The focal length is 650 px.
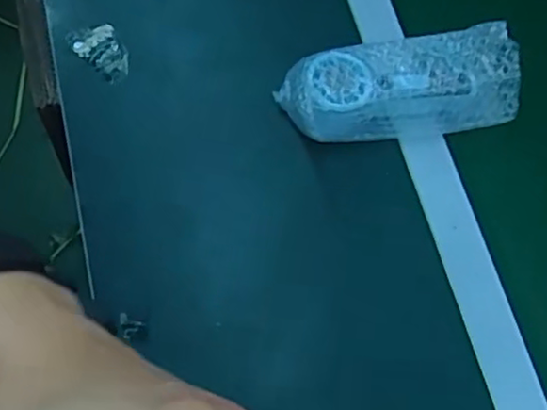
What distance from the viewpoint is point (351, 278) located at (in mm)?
572

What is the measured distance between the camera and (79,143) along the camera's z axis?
0.625 meters

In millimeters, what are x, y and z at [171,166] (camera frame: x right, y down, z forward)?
(-97, -37, 620)

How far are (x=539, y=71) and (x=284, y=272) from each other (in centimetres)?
80.3

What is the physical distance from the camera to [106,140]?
0.626 m

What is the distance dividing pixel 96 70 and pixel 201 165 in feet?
0.488

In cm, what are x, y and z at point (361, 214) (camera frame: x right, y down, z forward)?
(7.8, 0.8, 57.7)

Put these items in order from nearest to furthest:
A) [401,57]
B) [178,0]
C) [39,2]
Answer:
[401,57], [39,2], [178,0]

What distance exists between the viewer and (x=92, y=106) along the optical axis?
63.9 cm

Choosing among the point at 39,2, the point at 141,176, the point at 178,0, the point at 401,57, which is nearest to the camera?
the point at 401,57

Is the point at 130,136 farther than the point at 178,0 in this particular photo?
No

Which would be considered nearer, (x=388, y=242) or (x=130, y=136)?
(x=388, y=242)

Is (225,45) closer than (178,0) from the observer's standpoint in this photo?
Yes

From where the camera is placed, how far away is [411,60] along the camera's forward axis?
56.0 cm

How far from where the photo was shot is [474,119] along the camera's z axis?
23.02 inches

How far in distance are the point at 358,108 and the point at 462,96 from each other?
0.096 m

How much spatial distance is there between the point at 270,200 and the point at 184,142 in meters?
0.104

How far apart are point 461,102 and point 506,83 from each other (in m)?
0.040

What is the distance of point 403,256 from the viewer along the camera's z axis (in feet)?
1.845

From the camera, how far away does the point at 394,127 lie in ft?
1.909

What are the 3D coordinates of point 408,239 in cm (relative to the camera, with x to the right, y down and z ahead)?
(11.5, 3.0, 56.0)

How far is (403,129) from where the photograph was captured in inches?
23.07
